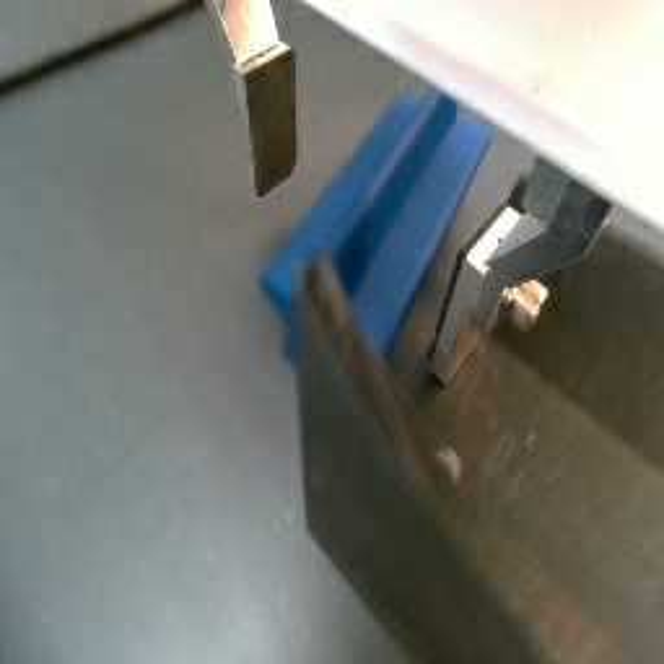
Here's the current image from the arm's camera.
The distance between the lens and point <372, 452> is six centimetres.
The distance between the lens and point <462, 162> is fifteen centimetres.
The distance between the lens and point <551, 229> is nine centimetres.
The distance between the lens and point <219, 234> is seventeen centimetres.
